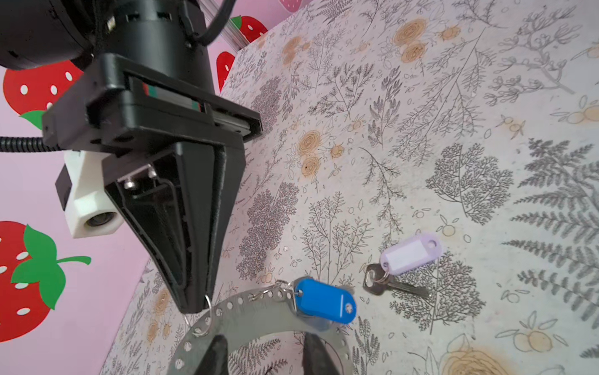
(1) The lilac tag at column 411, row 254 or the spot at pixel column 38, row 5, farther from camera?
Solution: The lilac tag at column 411, row 254.
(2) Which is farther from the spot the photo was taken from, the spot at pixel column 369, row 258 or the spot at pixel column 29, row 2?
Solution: The spot at pixel column 369, row 258.
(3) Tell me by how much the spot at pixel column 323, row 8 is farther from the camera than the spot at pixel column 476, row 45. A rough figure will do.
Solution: Approximately 10 inches.
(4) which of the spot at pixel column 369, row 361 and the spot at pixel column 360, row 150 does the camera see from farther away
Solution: The spot at pixel column 360, row 150.
